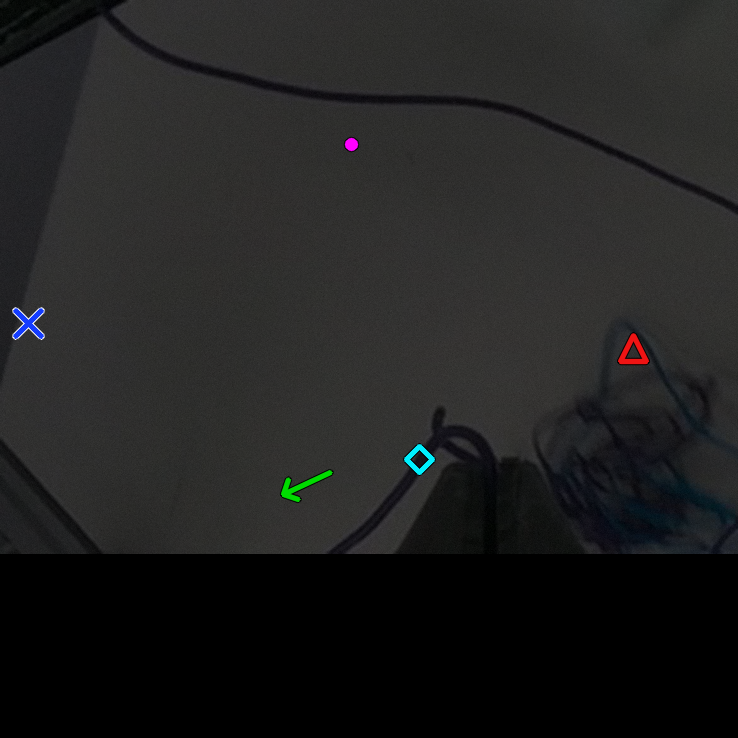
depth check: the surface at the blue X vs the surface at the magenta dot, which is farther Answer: the surface at the blue X
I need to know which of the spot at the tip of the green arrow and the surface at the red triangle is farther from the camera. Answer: the spot at the tip of the green arrow
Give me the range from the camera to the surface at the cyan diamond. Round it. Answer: 45 centimetres
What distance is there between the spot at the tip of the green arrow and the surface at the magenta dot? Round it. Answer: 16 centimetres
